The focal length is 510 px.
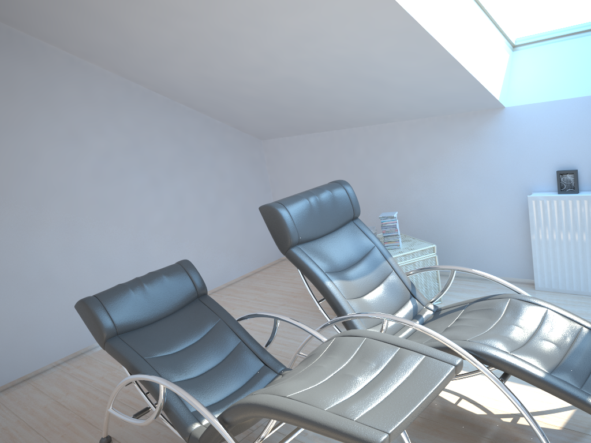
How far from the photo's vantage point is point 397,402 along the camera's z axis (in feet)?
6.05

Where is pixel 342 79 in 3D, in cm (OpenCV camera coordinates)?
(38, -113, 410)

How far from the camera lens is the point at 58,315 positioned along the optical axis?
4.42 meters

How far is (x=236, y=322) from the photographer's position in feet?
10.1

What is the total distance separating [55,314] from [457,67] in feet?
12.5

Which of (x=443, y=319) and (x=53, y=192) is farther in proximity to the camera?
(x=53, y=192)

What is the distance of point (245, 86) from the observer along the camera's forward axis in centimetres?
455

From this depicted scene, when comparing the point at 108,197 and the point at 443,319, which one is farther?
the point at 108,197

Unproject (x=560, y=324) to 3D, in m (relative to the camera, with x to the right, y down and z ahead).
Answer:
(1.35, 0.52, 2.61)

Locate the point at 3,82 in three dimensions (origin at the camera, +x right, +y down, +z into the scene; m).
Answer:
(-2.33, -1.11, 4.09)

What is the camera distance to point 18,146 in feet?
13.7

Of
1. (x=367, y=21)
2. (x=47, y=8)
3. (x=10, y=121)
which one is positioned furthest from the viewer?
(x=10, y=121)

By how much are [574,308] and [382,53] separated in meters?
2.33

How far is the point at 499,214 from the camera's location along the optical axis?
4376 millimetres

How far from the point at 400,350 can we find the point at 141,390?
4.66ft

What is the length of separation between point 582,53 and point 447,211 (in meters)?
1.64

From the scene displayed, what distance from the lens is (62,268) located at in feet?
14.6

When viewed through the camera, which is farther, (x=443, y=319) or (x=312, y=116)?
(x=312, y=116)

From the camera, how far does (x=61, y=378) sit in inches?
164

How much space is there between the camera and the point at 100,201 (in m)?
4.68

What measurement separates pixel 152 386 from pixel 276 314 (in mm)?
750

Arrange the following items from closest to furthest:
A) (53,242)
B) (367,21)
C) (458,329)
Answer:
(458,329) → (367,21) → (53,242)

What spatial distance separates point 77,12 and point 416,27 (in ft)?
7.91
